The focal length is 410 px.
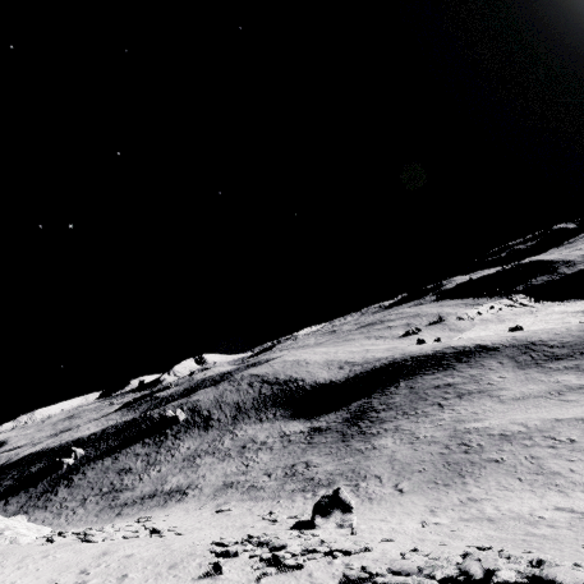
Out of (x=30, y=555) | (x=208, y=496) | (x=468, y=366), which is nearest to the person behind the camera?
(x=30, y=555)

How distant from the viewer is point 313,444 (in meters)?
64.7

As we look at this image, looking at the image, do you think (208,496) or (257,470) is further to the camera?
(257,470)

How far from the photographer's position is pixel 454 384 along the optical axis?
206ft

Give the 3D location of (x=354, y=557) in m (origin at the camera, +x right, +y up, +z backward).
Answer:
(3.11, -12.35, -20.07)

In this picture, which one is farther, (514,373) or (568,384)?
(514,373)

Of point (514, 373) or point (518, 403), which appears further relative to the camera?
point (514, 373)

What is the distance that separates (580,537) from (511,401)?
109ft

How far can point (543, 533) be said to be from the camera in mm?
20096

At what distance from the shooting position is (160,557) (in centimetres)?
2443

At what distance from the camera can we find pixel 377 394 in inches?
3004

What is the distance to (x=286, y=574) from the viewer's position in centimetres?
1914

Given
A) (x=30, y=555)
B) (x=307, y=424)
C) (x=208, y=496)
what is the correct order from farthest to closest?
1. (x=307, y=424)
2. (x=208, y=496)
3. (x=30, y=555)

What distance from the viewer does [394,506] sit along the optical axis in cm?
3143

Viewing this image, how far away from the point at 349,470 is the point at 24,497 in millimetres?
73026

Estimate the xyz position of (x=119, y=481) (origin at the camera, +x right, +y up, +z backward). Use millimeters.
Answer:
(-30174, -33823, -81259)

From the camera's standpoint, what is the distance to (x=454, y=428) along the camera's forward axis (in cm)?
4449

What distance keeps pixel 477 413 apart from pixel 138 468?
6523cm

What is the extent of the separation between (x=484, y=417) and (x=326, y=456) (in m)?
20.7

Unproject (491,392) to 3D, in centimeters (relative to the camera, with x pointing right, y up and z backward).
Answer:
(2726, -1376, -5406)

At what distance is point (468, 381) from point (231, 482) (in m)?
37.5

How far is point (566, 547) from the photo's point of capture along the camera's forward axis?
56.9ft

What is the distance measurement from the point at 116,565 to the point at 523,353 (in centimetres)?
6497
